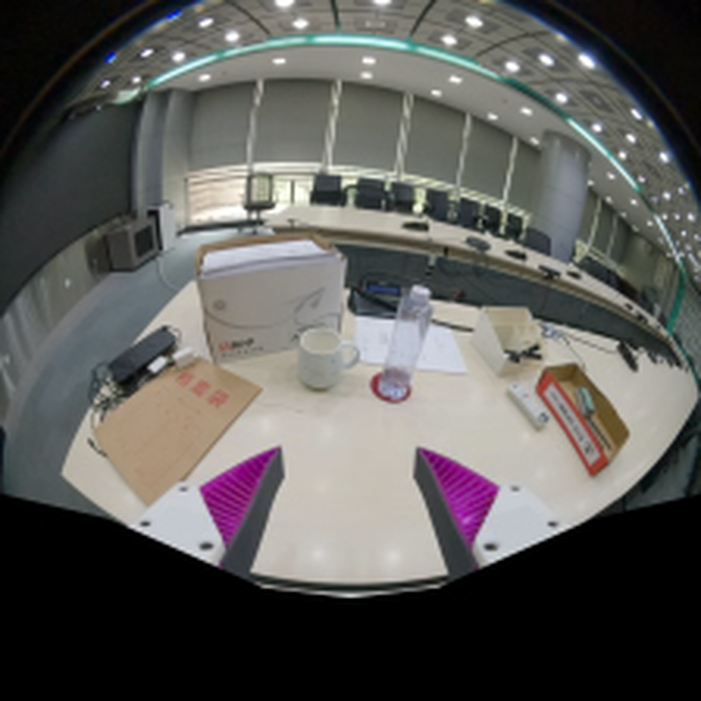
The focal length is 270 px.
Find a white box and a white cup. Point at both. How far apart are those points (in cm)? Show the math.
White box: at (245, 311), depth: about 52.5 cm
White cup: at (320, 364), depth: about 50.9 cm
Gap in the image plane: about 19.0 cm
Depth gap = 52.5 - 50.9 = 1.6 cm
Straight-line distance = sqrt(gap in the image plane^2 + depth gap^2) = sqrt(19.0^2 + 1.6^2) = 19.1 cm
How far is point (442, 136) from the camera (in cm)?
393.4
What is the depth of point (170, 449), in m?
0.380
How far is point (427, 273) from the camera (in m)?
2.125
